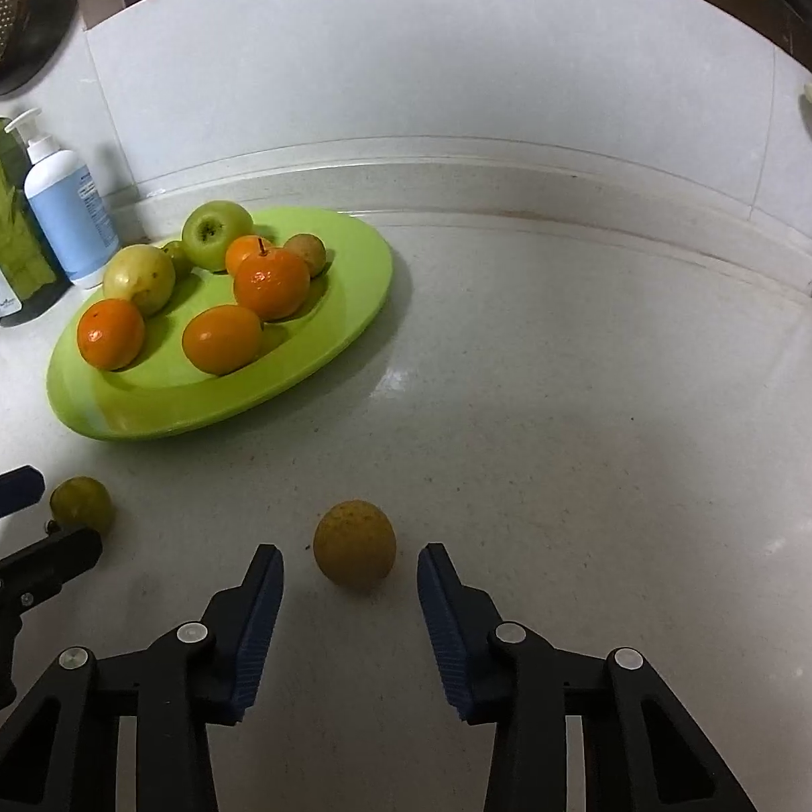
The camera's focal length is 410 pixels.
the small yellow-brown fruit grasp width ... 2.7 cm
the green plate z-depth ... 18.5 cm
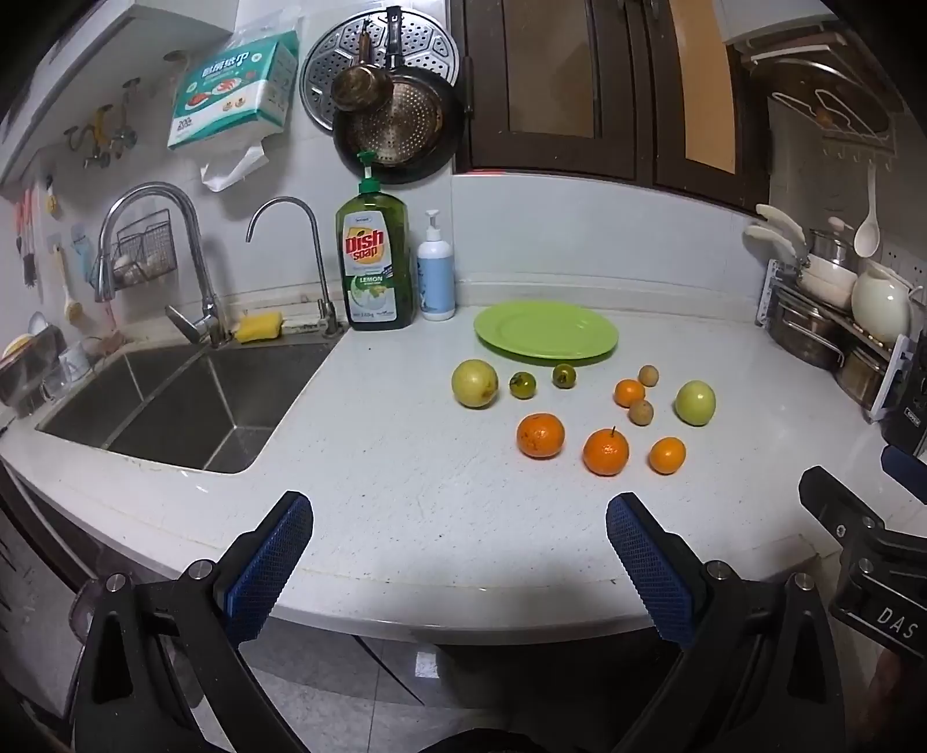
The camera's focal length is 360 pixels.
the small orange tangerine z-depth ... 35.8 cm
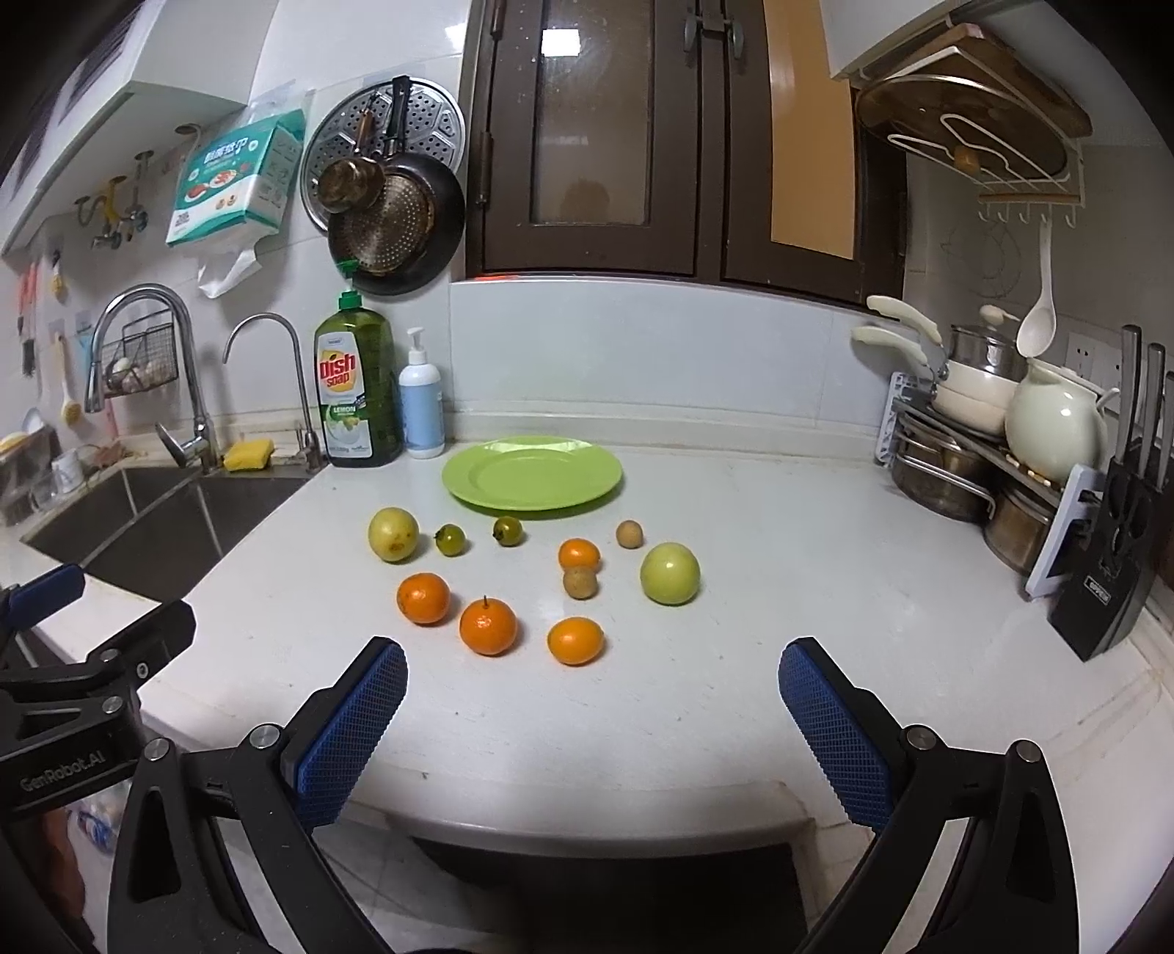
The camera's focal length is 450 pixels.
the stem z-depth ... 30.1 cm
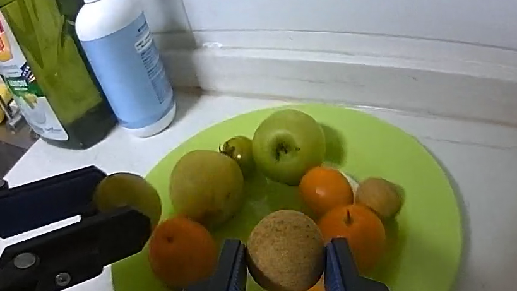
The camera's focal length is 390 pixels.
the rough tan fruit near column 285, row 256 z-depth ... 11.1 cm
